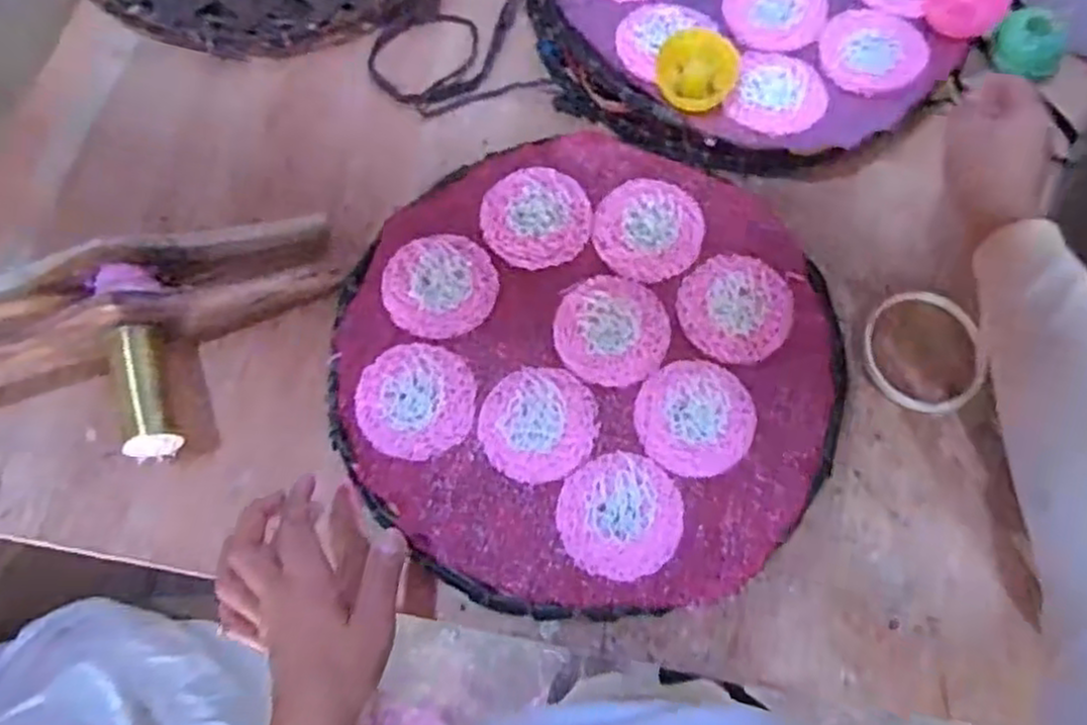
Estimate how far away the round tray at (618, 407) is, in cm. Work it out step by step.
Endpoints: (327, 378), (845, 374)
Actual size ~ 36.6 cm
Size in the image = sqrt((845 - 327)**2 + (378 - 374)**2) = 518 px
Focal length ~ 740 px
Distance = focal length * actual size / size in the image = 740 * 36.6 / 518 = 52.3 cm
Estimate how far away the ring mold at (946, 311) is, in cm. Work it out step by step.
Endpoints: (924, 290), (924, 414)
Actual size ~ 9.0 cm
Size in the image = 414 - 290 = 124 px
Distance = focal length * actual size / size in the image = 740 * 9.0 / 124 = 53.7 cm
